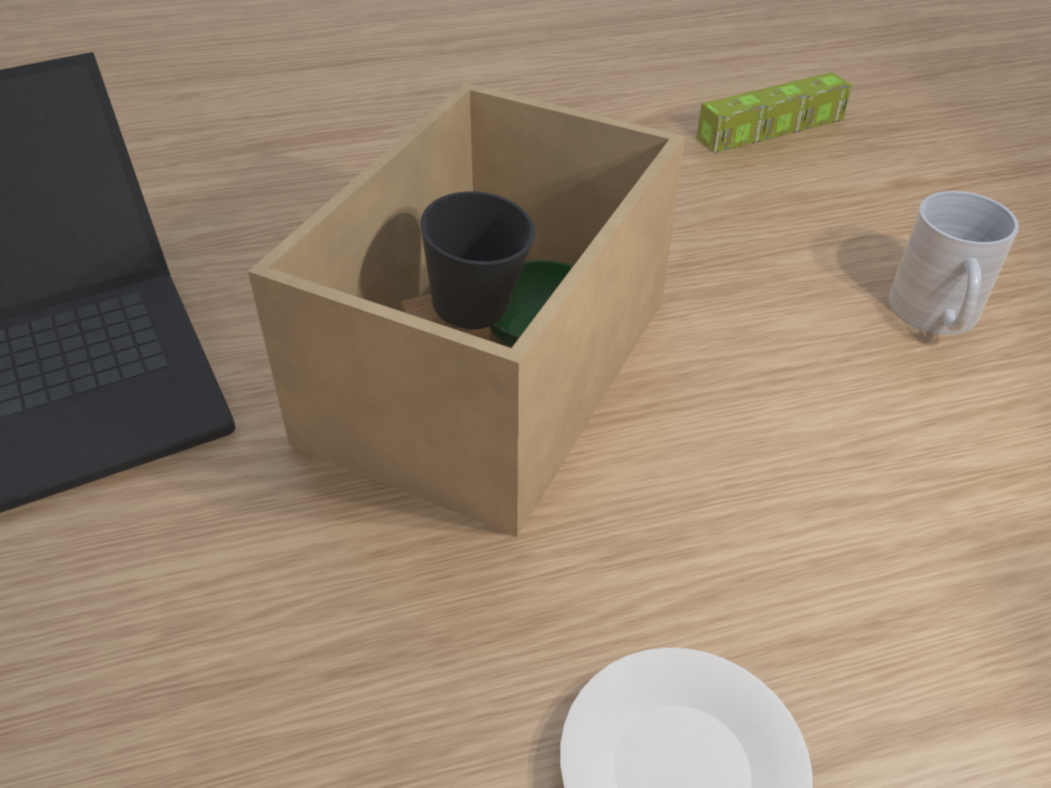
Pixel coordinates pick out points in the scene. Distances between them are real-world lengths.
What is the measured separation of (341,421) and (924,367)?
1.627ft

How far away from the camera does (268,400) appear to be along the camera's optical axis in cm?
79.2

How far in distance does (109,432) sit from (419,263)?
0.287 m

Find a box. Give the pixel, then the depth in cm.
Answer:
(772, 111), 107.7 cm

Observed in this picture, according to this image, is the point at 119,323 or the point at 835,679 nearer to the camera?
the point at 835,679

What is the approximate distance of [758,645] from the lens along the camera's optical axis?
2.078 ft

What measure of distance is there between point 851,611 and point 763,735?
0.123m

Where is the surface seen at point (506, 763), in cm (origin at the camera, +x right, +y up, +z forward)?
(-1.1, -22.1, 57.4)

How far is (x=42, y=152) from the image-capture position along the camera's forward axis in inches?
32.82

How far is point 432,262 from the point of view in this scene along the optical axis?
0.721 metres

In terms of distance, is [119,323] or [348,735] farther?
[119,323]

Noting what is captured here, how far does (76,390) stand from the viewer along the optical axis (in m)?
0.779

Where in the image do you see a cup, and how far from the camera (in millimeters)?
(478, 240), 778 millimeters

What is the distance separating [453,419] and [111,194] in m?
0.436

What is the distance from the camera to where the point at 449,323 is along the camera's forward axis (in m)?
0.765

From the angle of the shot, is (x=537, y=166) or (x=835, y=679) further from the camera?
(x=537, y=166)

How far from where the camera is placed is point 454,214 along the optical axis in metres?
0.759

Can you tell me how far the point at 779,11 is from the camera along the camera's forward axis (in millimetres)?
1357

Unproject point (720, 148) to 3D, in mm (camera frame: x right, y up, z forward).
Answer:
(218, 275, 1078)
